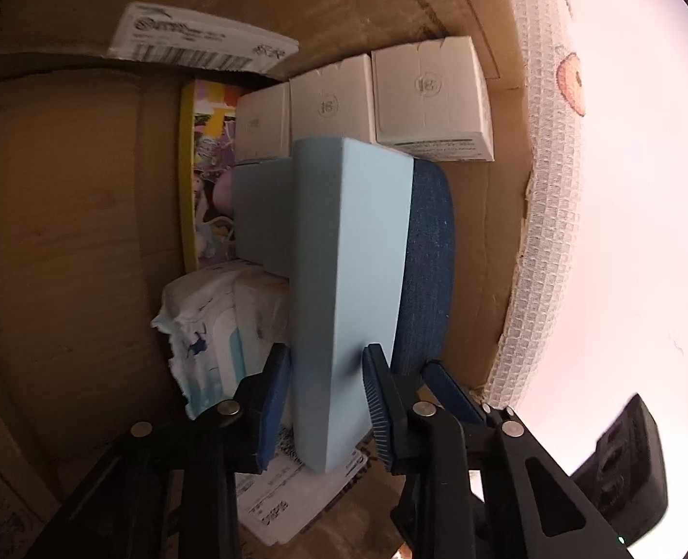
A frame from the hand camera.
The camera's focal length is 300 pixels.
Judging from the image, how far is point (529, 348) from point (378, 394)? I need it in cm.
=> 14.2 centimeters
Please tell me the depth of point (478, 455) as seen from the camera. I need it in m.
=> 0.069 meters
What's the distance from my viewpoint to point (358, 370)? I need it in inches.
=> 4.6 inches
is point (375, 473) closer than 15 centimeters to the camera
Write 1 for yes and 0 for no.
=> 1
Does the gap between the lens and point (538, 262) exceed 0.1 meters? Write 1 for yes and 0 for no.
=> 1
